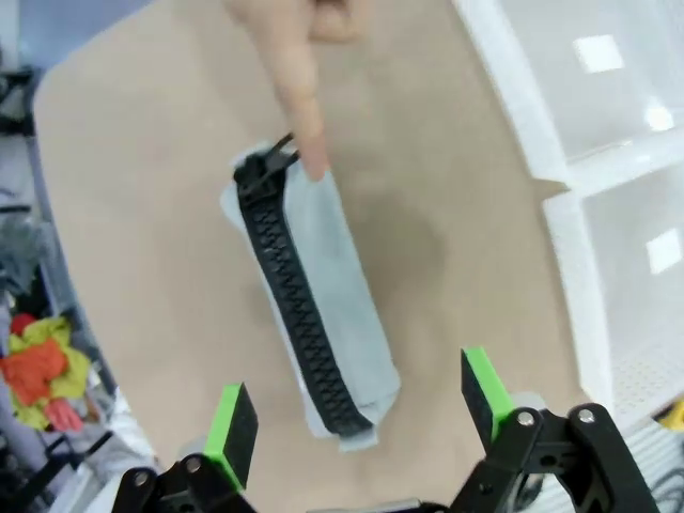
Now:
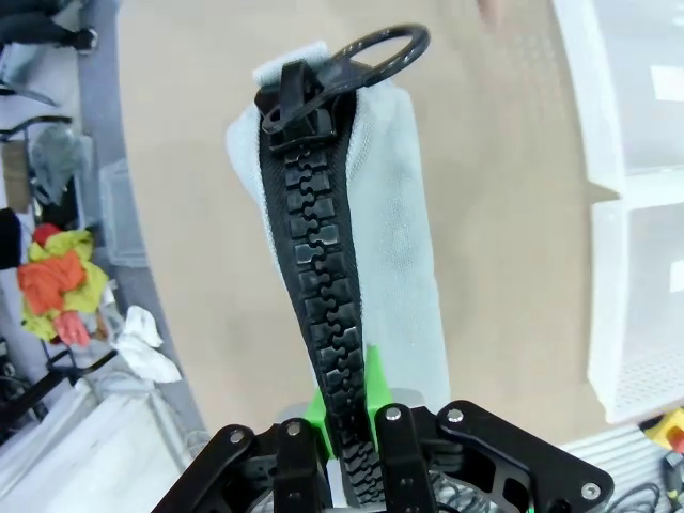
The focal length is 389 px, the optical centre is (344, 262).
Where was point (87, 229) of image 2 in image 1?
[61, 315]
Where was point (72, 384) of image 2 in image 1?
[74, 469]
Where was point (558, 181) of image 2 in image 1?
[498, 186]
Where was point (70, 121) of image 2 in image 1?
[28, 209]
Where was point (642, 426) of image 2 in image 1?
[656, 418]
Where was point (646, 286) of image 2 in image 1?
[622, 277]
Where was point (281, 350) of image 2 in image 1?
hidden
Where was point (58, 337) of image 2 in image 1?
[51, 425]
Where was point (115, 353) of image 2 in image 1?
[111, 433]
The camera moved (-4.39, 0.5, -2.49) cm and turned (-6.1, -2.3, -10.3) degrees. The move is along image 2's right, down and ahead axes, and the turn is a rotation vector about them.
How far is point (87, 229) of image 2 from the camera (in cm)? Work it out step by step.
Match in image 1: (61, 315)
Lens distortion: too large to triangulate
Estimated depth ≈ 121.4 cm
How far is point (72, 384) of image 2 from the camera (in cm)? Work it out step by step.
Match in image 1: (74, 469)
Lens distortion: too large to triangulate
Estimated depth ≈ 154.4 cm
